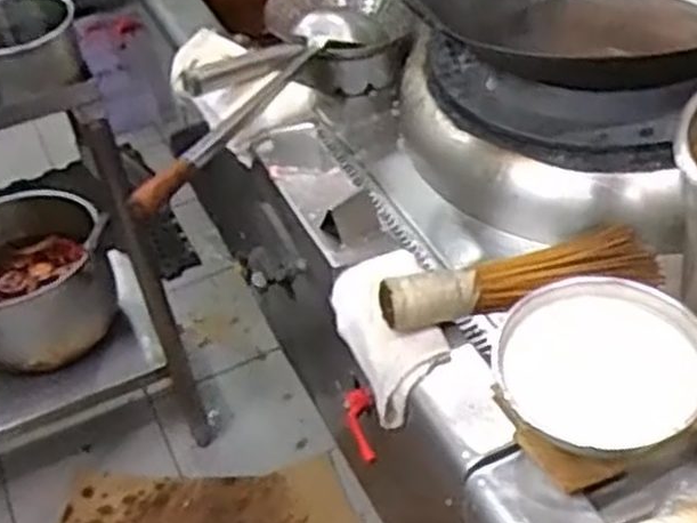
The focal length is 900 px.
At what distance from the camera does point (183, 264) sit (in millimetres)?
2114

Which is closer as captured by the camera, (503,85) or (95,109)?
(503,85)

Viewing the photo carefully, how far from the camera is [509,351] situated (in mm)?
718

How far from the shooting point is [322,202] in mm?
954

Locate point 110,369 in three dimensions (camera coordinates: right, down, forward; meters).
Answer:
(-0.429, 0.196, 1.643)

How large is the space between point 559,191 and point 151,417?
100.0 centimetres

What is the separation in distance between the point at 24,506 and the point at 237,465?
0.384 meters

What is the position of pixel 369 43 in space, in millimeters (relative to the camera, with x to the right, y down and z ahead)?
(28, -281, 1181)

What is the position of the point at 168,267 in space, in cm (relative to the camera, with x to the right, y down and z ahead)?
(-41.6, 1.6, 211.5)

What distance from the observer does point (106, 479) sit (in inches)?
65.83

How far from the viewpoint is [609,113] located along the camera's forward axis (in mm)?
947

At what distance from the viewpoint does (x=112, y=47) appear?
2.054 metres

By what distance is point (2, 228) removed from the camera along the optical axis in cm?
154.4

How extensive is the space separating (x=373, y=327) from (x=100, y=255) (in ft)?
2.694

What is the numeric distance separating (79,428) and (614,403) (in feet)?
4.119

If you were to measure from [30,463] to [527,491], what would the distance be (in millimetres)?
1227

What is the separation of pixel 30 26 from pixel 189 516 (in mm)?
881

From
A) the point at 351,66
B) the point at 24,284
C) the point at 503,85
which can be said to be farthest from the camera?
the point at 24,284

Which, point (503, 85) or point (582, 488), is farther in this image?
point (503, 85)

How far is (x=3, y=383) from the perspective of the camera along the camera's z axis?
5.098ft

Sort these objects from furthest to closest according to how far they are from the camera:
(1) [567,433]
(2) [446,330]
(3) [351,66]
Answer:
(3) [351,66]
(2) [446,330]
(1) [567,433]

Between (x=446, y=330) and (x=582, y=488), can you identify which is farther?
(x=446, y=330)

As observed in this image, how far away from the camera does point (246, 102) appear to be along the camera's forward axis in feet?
3.511
